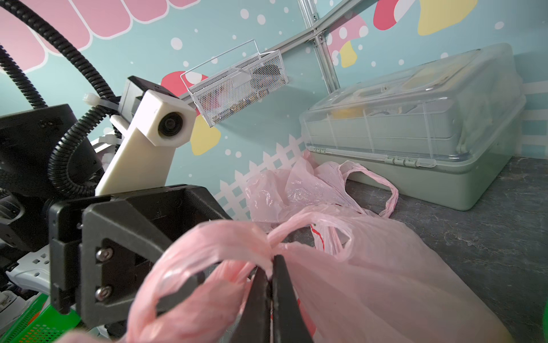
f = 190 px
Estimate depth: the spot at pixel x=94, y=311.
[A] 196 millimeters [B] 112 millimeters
[B]
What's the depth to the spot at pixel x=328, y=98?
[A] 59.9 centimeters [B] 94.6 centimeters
[A]
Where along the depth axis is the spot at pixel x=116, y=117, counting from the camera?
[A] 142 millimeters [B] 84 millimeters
[A]
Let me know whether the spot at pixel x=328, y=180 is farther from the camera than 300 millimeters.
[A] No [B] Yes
[B]
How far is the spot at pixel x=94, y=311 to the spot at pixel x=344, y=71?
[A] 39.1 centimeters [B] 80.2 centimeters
[B]
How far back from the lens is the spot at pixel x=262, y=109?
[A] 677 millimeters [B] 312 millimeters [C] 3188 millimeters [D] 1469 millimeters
[A]
